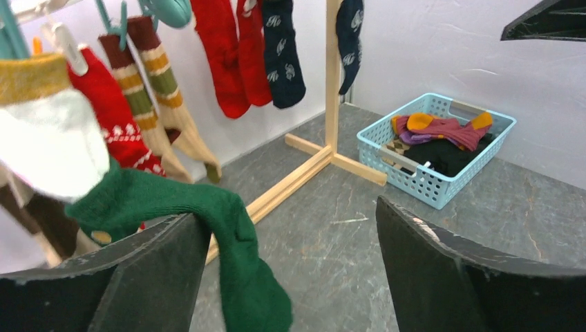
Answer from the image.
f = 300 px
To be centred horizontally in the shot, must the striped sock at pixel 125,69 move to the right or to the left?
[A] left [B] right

[B] right

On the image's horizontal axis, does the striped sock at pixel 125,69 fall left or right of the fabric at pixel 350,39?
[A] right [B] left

[B] left

